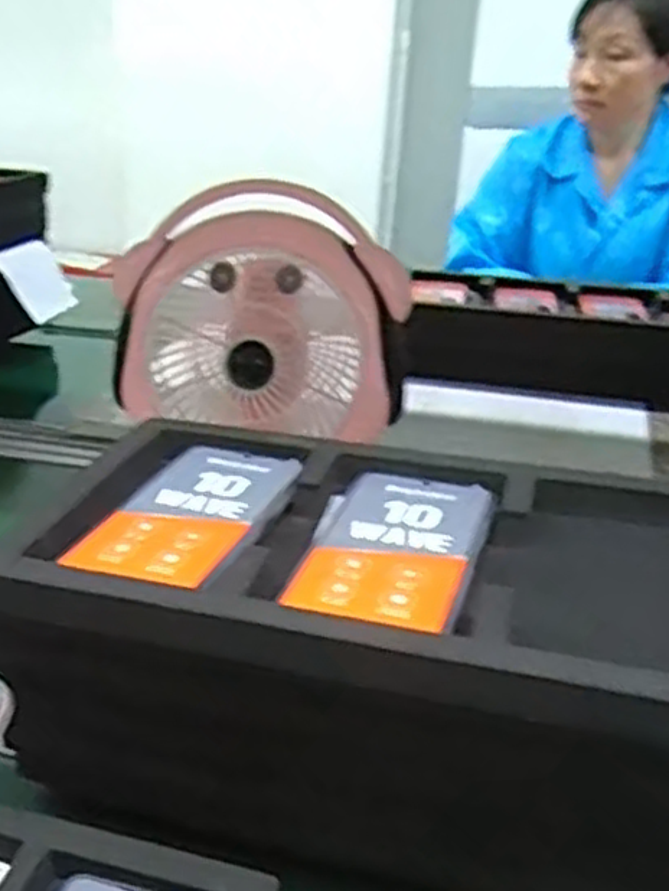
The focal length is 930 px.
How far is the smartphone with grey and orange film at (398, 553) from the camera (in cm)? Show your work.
Edge pixels: (278, 603), (492, 495)
Real size across the line of sight ≈ 12.4 cm
Size in pixels = √((492 - 278)² + (603 - 495)²) = 240 px
Depth = focal length · real size / size in pixels = 930 · 12.4 / 240 = 48.0 cm
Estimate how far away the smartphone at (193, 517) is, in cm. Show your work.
Edge pixels: (57, 564), (301, 464)
Real size across the line of sight ≈ 14.7 cm
Size in pixels = √((301 - 57)² + (564 - 464)²) = 264 px
Depth = focal length · real size / size in pixels = 930 · 14.7 / 264 = 51.8 cm
